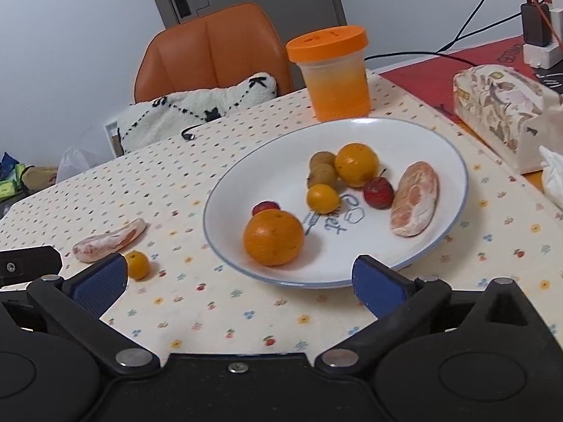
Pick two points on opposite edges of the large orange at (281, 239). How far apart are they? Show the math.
Actual size ≈ 4.2 cm
Opposite edges: (246, 224), (301, 248)
Size in the image = √((301 - 246)² + (248 - 224)²) = 60 px
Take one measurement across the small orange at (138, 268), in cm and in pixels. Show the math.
Actual size ≈ 2.6 cm
Opposite edges: (135, 250), (141, 280)
Size in the image = √((141 - 135)² + (280 - 250)²) = 31 px
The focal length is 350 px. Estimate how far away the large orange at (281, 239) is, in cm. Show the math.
Depth = focal length · actual size / size in the image = 350 · 4.2 / 60 = 24.5 cm
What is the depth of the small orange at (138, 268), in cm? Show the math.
Depth = focal length · actual size / size in the image = 350 · 2.6 / 31 = 29.4 cm
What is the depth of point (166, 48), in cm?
99.0
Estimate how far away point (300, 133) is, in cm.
34.5
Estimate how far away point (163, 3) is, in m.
1.522
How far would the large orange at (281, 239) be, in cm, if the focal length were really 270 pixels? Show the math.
Depth = focal length · actual size / size in the image = 270 · 4.2 / 60 = 18.9 cm
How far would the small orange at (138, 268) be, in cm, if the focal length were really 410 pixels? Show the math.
Depth = focal length · actual size / size in the image = 410 · 2.6 / 31 = 34.4 cm
